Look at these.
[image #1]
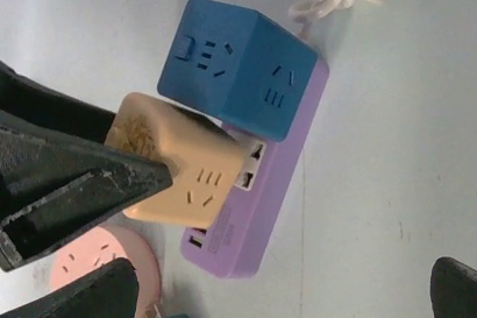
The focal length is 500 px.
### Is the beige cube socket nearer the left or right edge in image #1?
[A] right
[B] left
[B] left

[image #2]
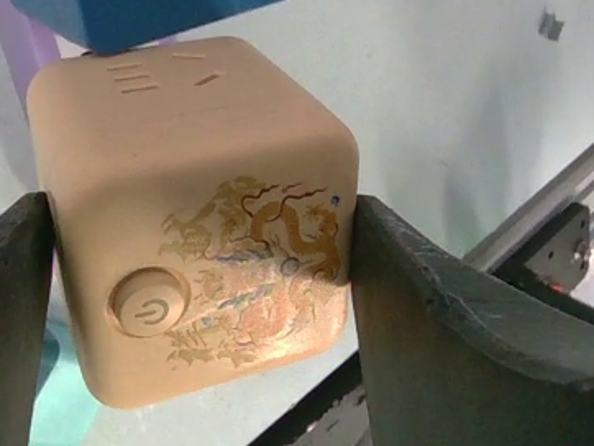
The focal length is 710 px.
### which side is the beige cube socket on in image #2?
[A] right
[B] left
[B] left

